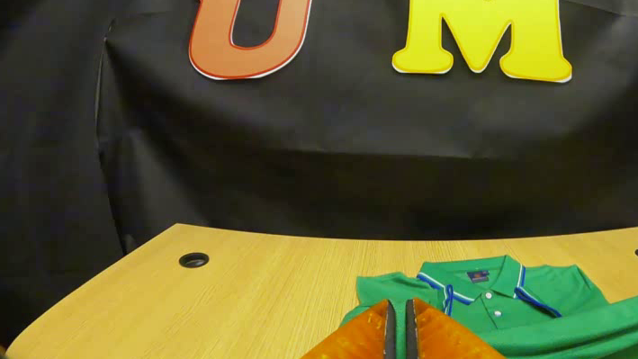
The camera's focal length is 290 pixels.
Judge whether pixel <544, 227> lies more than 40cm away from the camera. yes
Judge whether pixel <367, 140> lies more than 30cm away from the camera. yes
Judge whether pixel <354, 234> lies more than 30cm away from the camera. yes
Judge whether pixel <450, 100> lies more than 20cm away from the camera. yes
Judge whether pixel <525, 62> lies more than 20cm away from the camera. yes
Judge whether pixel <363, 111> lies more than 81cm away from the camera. no
